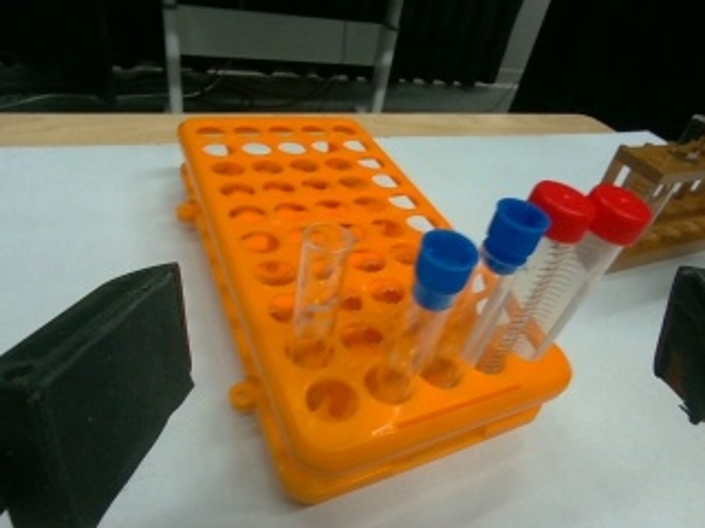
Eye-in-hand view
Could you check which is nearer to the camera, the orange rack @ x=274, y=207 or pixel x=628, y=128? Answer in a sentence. Looking at the orange rack @ x=274, y=207 and pixel x=628, y=128, the camera sits closer to the orange rack @ x=274, y=207.
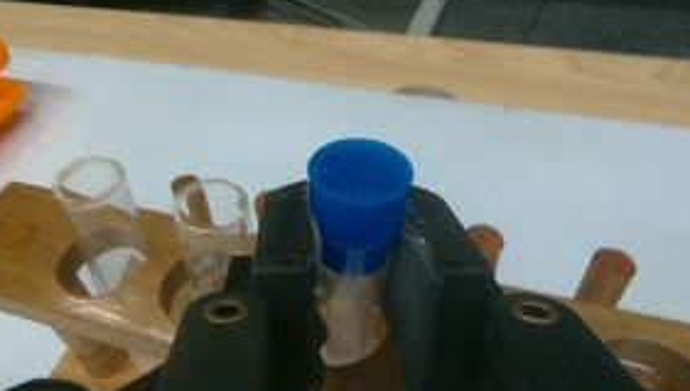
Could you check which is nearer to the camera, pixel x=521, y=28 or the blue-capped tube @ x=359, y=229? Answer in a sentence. Looking at pixel x=521, y=28 and the blue-capped tube @ x=359, y=229, the camera sits closer to the blue-capped tube @ x=359, y=229.
